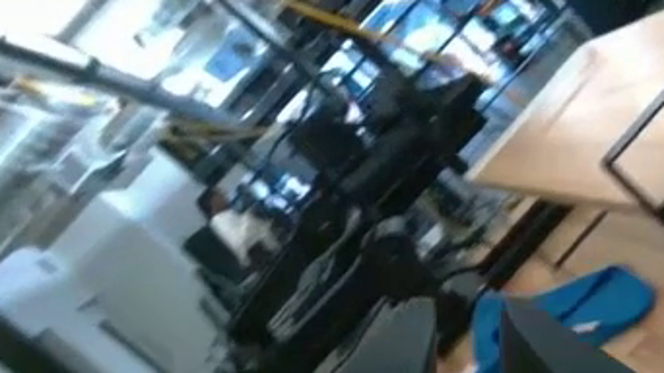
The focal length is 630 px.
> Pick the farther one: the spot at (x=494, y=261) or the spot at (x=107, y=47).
the spot at (x=107, y=47)
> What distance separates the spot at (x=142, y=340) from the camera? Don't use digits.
four hundred forty-two centimetres
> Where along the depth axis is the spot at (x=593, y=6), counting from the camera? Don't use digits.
four hundred centimetres
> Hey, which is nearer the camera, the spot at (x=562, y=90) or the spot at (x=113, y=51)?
the spot at (x=562, y=90)
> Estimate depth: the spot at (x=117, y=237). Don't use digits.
four hundred forty-one centimetres
